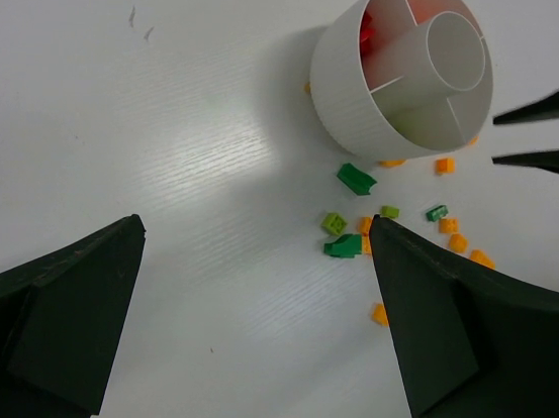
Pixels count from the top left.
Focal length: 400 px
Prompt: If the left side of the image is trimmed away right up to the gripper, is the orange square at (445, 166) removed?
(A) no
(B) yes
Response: A

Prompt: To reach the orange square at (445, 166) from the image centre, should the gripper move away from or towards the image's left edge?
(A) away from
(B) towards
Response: A

